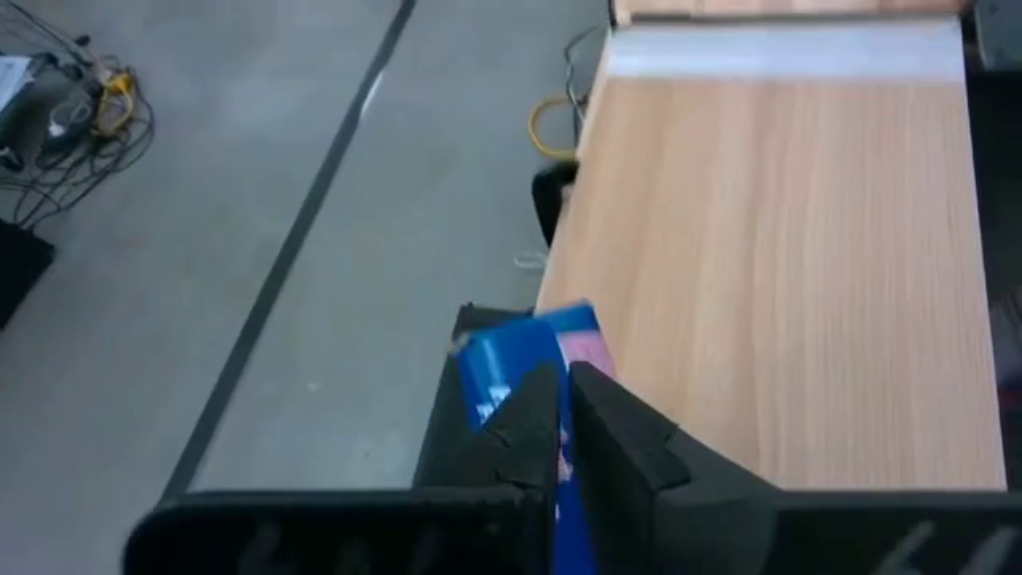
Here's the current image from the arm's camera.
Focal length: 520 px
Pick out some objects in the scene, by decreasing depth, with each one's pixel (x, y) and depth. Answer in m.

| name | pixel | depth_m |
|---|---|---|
| yellow cable | [120, 83] | 2.145 |
| tangled black cable | [56, 184] | 2.004 |

